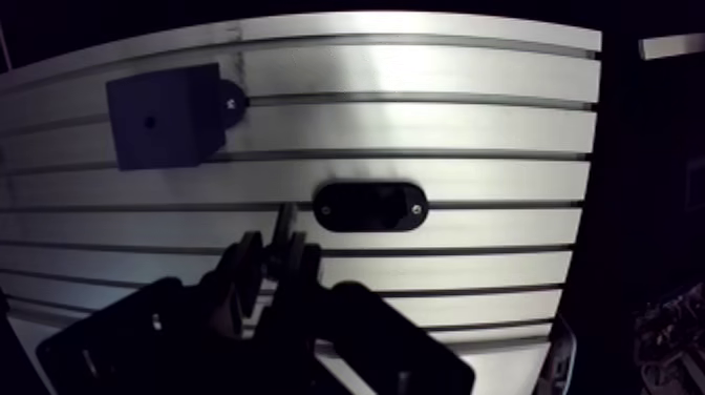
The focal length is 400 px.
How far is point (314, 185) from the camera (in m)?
0.365
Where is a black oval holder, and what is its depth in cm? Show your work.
Pixel: (368, 207)
Edge pixels: (313, 206), (429, 206)
Size in pixels = 429 - 313 = 116 px
Real size ~ 10.4 cm
Distance from the camera = focal length * real size / size in pixels = 400 * 10.4 / 116 = 35.9 cm
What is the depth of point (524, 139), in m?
0.338
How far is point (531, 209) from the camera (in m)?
0.366
